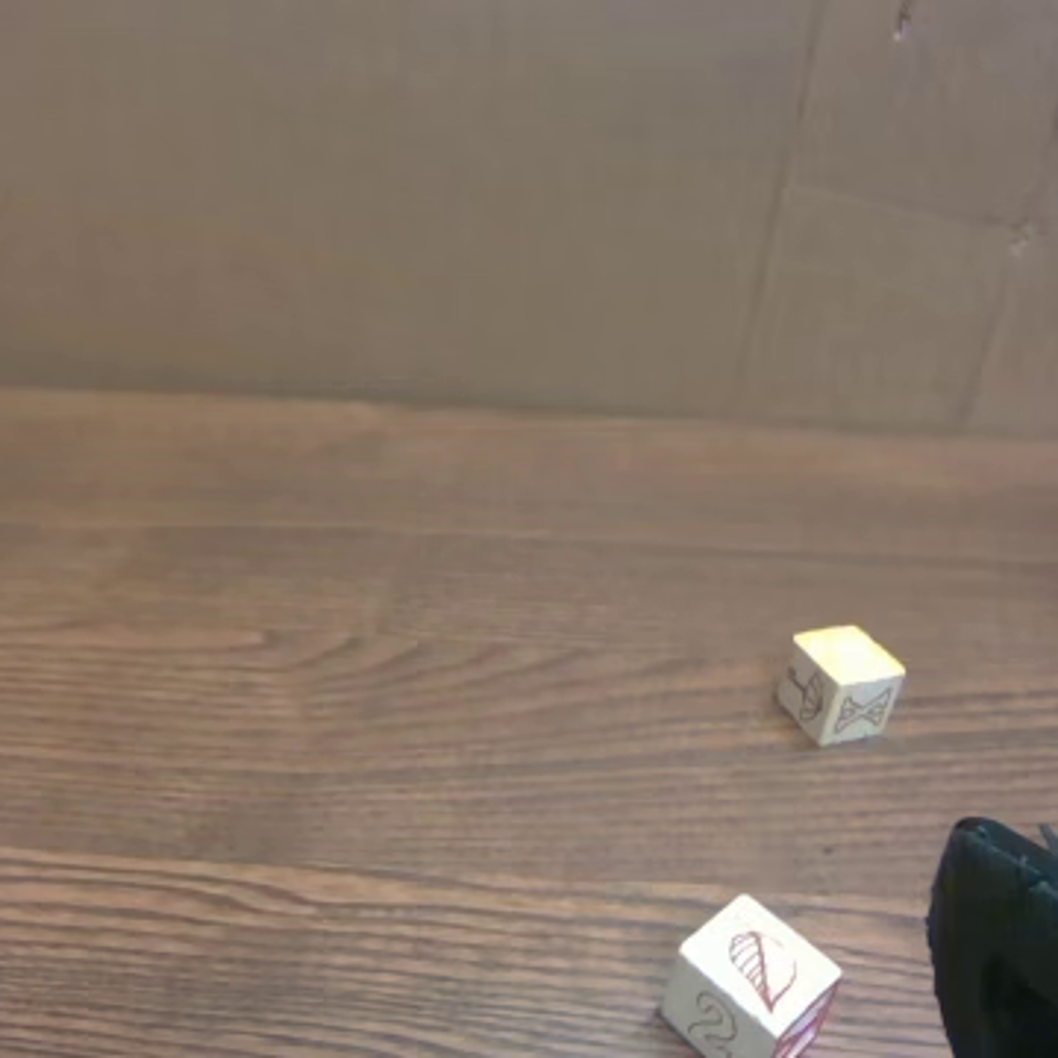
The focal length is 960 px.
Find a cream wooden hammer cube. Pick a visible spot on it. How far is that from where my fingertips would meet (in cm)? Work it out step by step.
Where the fingertips would meet: pixel (411, 869), depth ≈ 9.5 cm
Cream wooden hammer cube: pixel (844, 677), depth ≈ 34.1 cm
Forward = object depth - fingertip depth = 34.1 - 9.5 = 24.6 cm
Right of the fingertips ≈ 15.3 cm
Down from the fingertips ≈ 1.9 cm
Straight-line distance = √(forward² + right² + down²) = √(24.6² + 15.3² + 1.9²) = 29.0 cm
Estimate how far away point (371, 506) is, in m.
0.501
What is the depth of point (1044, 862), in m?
0.078
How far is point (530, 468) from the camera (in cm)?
54.2
